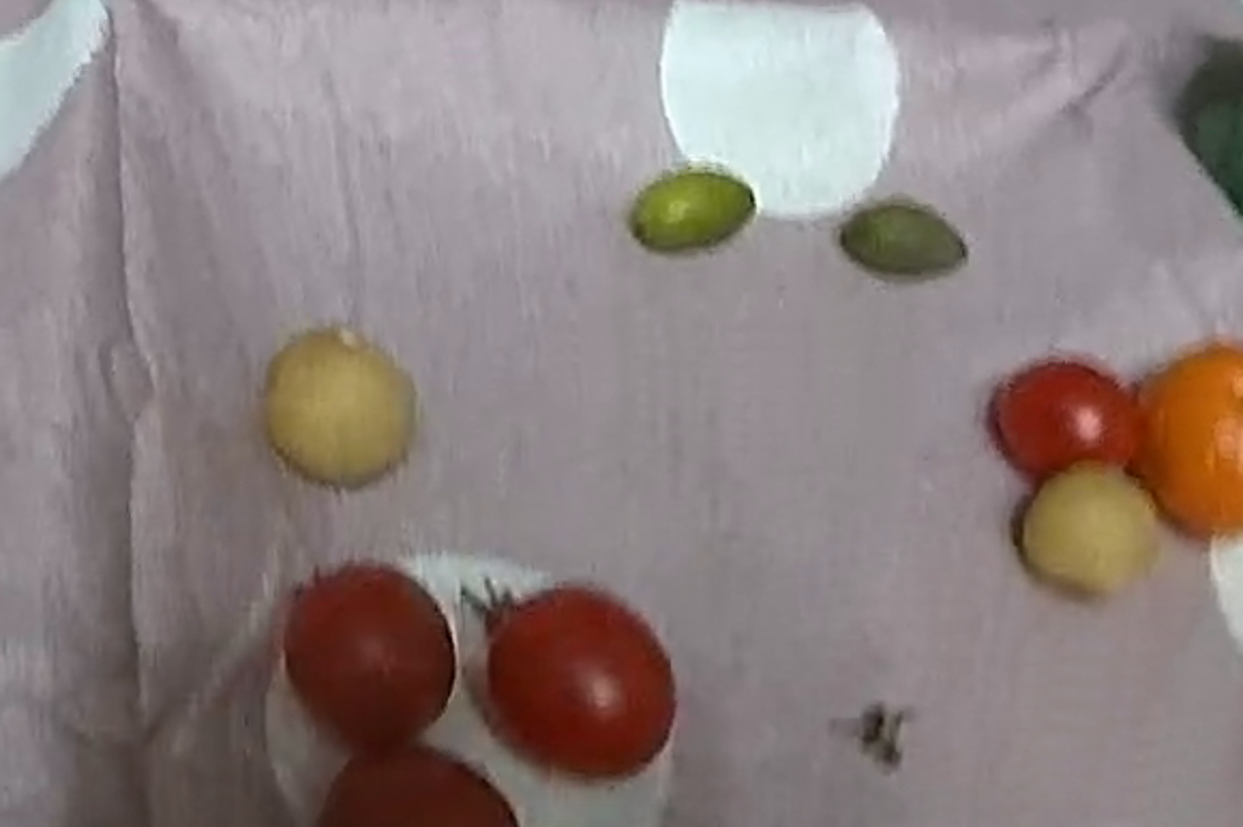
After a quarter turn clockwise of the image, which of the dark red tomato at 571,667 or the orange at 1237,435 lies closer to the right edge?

the orange

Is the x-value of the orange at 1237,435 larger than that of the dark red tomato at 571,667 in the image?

yes

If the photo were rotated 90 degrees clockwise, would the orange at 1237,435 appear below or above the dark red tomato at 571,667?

below

